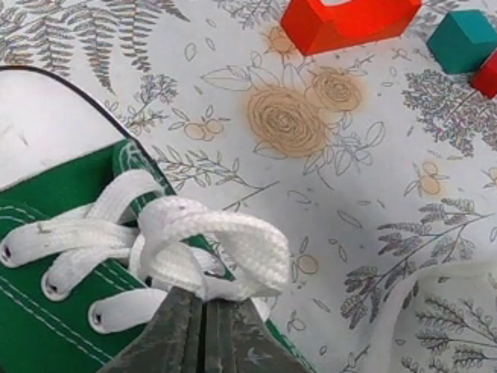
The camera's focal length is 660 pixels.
[INFO] width of the blue brick in scene (centimetres): 3.6
[INFO] farther of the shoe and the red arch block: red arch block
[INFO] camera range to the blue brick (centimetres): 36.3
